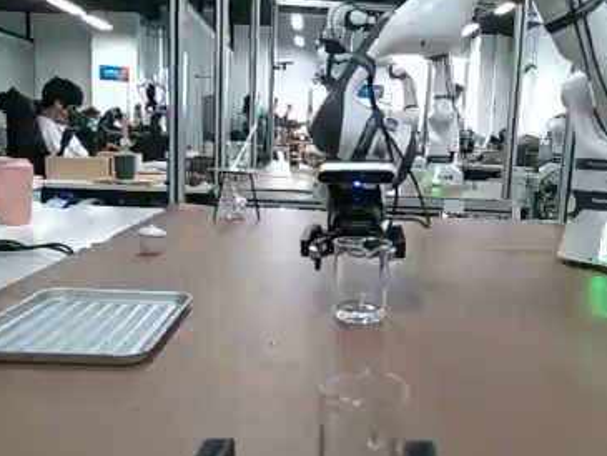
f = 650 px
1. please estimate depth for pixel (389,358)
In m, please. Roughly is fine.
0.67
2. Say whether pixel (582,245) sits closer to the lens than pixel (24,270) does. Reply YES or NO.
NO
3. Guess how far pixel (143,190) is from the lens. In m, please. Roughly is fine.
2.57
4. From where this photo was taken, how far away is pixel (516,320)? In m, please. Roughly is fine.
0.82
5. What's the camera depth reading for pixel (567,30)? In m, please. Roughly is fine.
1.12
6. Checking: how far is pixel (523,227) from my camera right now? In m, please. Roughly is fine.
1.78
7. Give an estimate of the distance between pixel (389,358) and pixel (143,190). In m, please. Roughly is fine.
2.04
